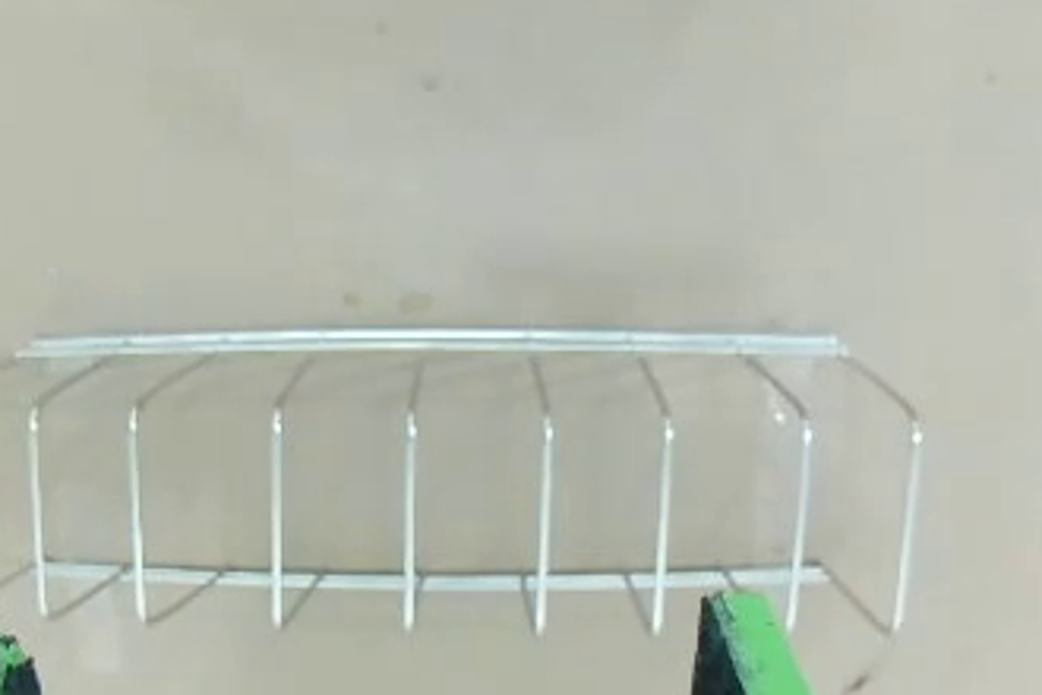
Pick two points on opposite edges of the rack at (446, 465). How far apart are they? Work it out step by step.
True size ≈ 10.9 cm
Edge pixels: (417, 622), (421, 331)
Apparent size = √((421 - 417)² + (622 - 331)²) = 291 px
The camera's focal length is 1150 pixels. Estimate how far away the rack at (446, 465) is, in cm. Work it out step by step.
Depth = focal length × true size / apparent size = 1150 × 10.9 / 291 = 43.1 cm
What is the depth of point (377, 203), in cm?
40.4
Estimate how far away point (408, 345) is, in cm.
41.0
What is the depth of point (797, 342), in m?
0.40
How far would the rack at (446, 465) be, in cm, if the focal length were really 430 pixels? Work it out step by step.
Depth = focal length × true size / apparent size = 430 × 10.9 / 291 = 16.1 cm
